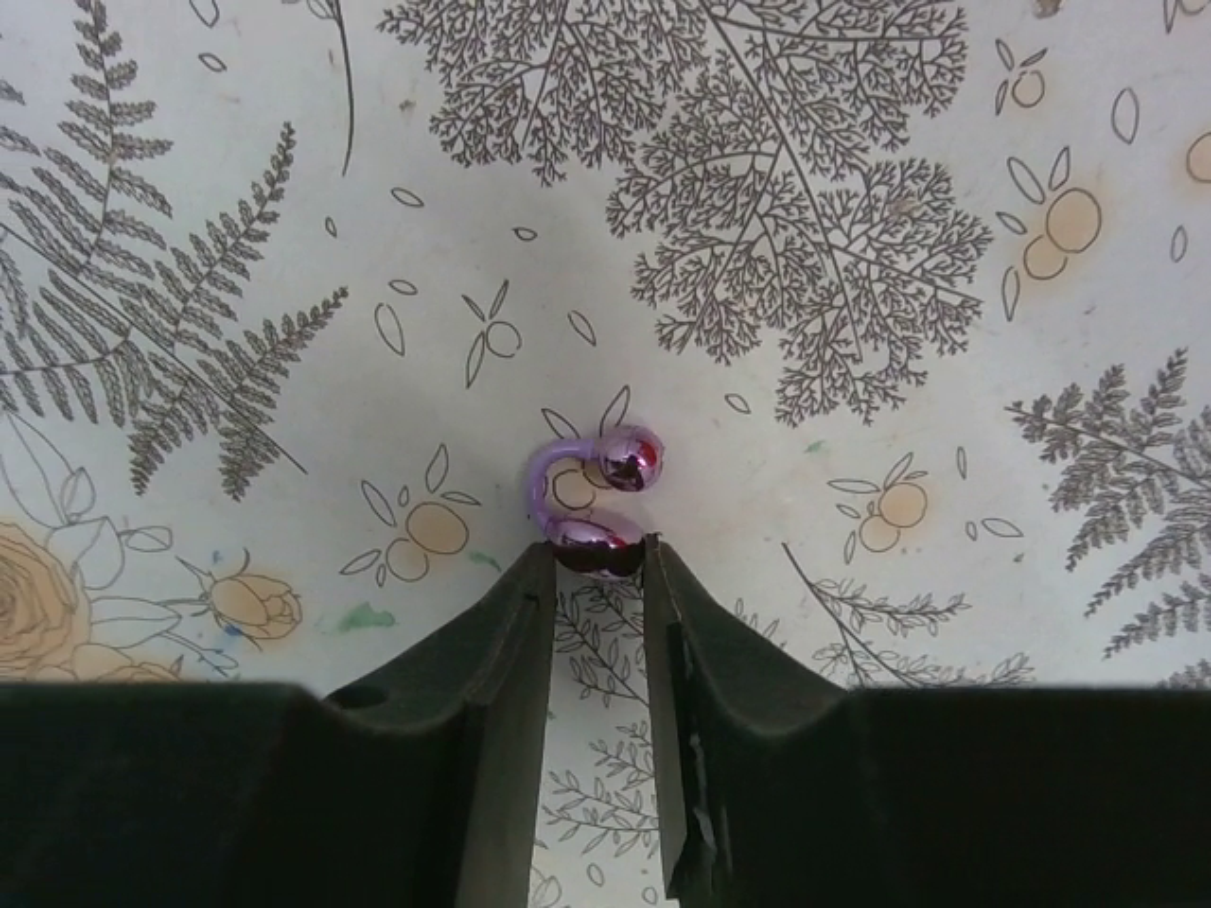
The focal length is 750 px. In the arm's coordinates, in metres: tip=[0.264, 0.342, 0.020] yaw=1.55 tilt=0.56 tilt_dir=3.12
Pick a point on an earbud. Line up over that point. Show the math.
Earbud: pixel (598, 547)
Spot straight below the gripper: (599, 554)
Gap right in the picture ≈ 0.000 m
Gap up in the picture ≈ 0.001 m
Picture right, in the arm's axes = (cos(yaw), sin(yaw)) = (cos(1.55), sin(1.55)) = (0.021, 1.000)
Picture up, in the arm's axes = (-sin(yaw), cos(yaw)) = (-1.000, 0.021)
Move = gap right × picture right + gap up × picture up = 0.000 × (0.021, 1.000) + 0.001 × (-1.000, 0.021) = (-0.001, 0.000) m
Goal = tip + move = (0.264, 0.342) + (-0.001, 0.000) = (0.263, 0.342) m
Distance to move = √((-0.001)² + 0.000²) = 0.001 m
Lined up already (within 0.02 m)? 0.001 < 0.02, so yes
